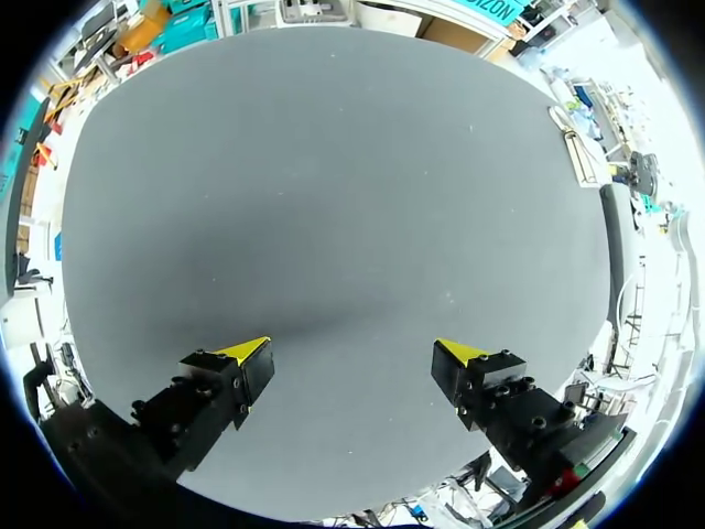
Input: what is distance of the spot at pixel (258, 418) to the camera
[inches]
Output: 6.9 in
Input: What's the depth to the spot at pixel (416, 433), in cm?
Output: 21.0 cm
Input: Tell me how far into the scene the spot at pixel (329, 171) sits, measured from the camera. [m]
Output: 0.200 m
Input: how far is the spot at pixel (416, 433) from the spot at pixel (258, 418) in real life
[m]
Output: 0.177 m
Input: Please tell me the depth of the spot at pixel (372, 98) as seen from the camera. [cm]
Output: 21.3 cm
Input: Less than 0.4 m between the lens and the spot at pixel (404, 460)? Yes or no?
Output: yes
